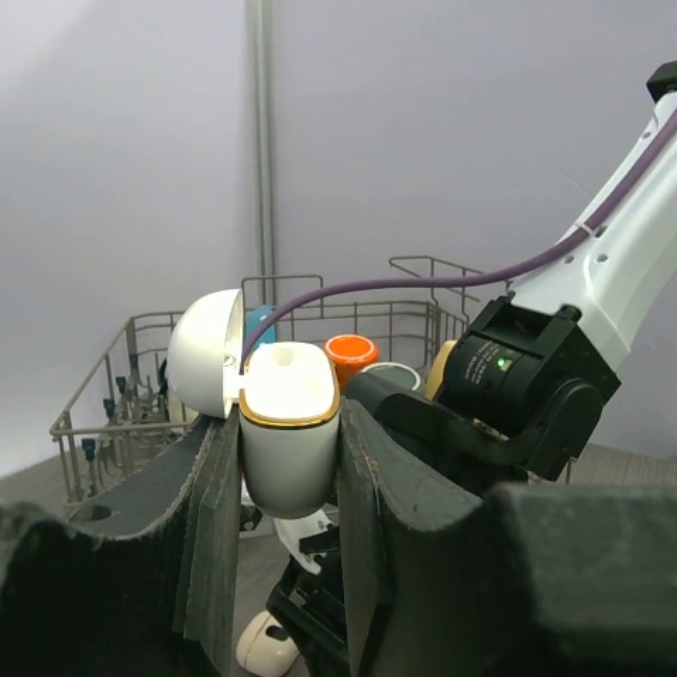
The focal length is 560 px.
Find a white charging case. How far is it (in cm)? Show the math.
Position in the image: (287, 394)
Endpoints: (197, 300), (331, 485)
Size in the image = √((331 − 197)² + (485 − 300)²) = 228 px
Actual size ≈ 5.4 cm
Distance = focal length × actual size / size in the image = 560 × 5.4 / 228 = 13.3 cm
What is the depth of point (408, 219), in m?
0.888
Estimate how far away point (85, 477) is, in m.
0.675
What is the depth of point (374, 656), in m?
0.082
